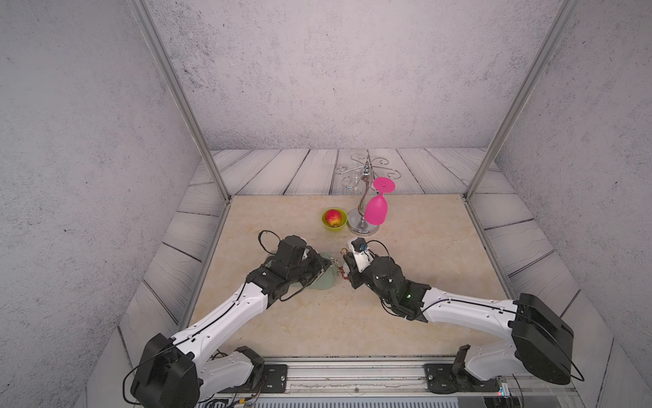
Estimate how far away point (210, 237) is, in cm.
113.0
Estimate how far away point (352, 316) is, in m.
0.872
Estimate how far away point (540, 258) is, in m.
0.853
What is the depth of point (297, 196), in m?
1.261
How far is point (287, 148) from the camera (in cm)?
107.6
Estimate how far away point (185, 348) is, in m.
0.421
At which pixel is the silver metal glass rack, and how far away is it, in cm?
(366, 167), 90.6 cm
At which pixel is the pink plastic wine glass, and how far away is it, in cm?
(376, 208), 91.1 cm
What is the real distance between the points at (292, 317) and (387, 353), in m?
0.325
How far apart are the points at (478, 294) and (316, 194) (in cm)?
79.8
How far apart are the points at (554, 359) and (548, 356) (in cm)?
1.1
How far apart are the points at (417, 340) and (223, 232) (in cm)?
86.2
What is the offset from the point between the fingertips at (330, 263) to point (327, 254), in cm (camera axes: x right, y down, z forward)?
-1.1, -2.7, 0.5
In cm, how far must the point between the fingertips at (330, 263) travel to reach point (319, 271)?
10.7
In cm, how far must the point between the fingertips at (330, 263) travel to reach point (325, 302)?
18.2
